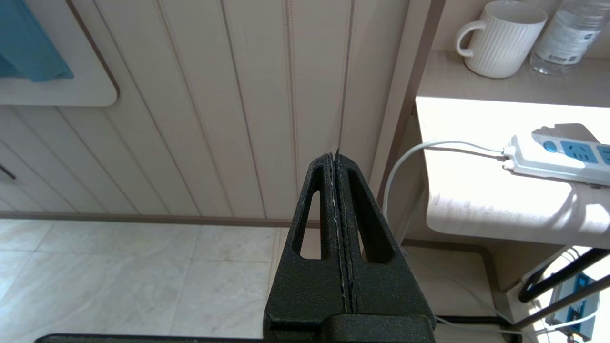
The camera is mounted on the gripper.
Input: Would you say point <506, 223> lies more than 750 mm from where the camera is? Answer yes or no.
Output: no
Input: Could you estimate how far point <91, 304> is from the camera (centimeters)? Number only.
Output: 93.0
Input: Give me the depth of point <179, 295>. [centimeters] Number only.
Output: 92.4
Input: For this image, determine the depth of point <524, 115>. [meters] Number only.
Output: 0.429
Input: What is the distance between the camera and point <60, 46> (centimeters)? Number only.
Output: 58.1
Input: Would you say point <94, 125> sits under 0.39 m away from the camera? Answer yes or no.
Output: no
